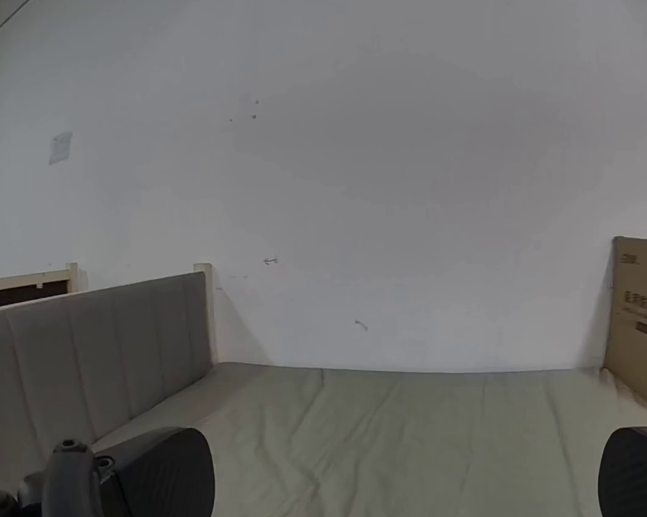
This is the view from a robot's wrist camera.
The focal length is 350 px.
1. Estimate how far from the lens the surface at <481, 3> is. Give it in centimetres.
That's 102.1 cm.
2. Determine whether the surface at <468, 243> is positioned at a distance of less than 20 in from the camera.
no
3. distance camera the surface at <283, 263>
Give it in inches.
Roughly 49.7 in.
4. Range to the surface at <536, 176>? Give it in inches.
It's roughly 40.0 in from the lens.
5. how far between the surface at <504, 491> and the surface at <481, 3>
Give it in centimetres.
~156.4 cm
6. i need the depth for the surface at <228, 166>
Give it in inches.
51.3 in, roughly.
